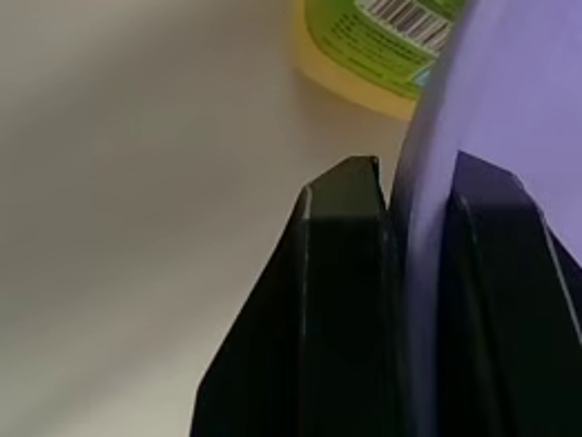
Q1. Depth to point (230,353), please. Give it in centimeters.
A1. Depth: 7.1cm.

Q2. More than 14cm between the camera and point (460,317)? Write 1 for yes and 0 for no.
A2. 0

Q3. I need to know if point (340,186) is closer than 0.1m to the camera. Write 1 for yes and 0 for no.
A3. 1

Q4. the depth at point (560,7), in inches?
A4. Looks like 4.4in.

